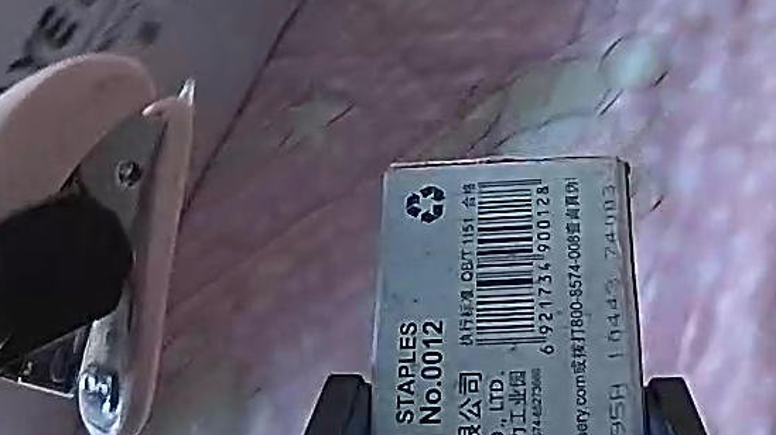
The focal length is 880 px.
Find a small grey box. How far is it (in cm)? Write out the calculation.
Location: (506, 374)
Edges: (373, 396), (642, 396)
Apparent span = 642 − 373 = 269 px
Real span ≈ 3.4 cm
Depth = focal length × real span / apparent span = 880 × 3.4 / 269 = 11.1 cm
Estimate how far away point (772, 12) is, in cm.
19.2
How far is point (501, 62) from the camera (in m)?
0.226
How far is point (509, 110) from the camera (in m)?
0.217
